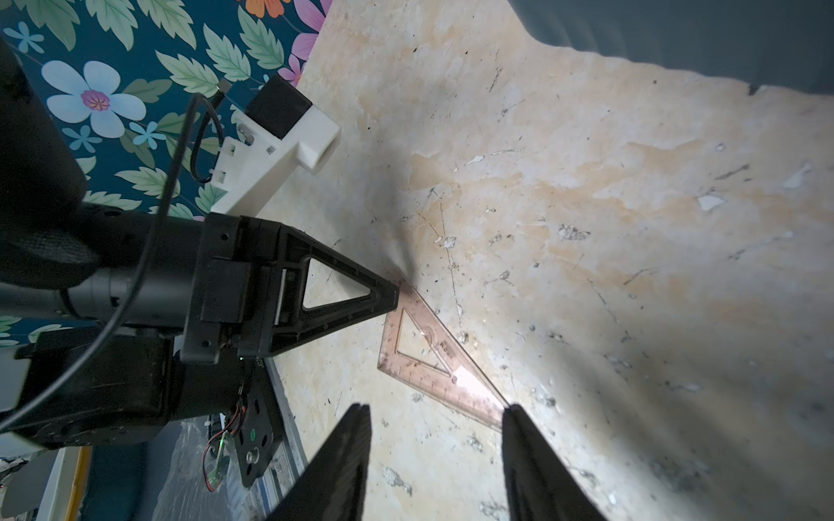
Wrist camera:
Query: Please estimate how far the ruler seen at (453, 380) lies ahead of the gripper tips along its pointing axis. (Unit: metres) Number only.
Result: 0.062
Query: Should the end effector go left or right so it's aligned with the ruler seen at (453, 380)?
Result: right
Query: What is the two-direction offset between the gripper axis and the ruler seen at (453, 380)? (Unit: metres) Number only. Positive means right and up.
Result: [0.014, -0.054]
